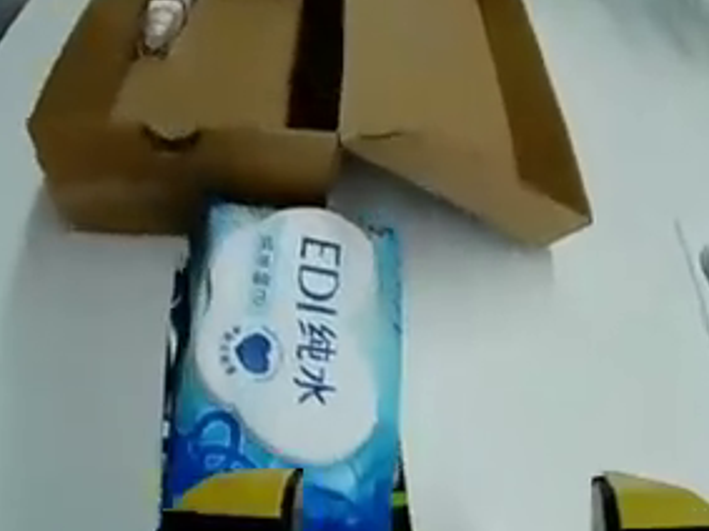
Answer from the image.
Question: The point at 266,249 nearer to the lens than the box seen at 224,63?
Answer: Yes.

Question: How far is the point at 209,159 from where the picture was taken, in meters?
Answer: 0.236 m.

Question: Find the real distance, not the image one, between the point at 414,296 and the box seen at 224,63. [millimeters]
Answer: 220 mm.

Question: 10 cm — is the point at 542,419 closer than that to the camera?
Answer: No.

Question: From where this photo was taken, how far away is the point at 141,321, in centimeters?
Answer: 26.6 cm.

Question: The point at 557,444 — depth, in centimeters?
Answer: 26.5 cm.

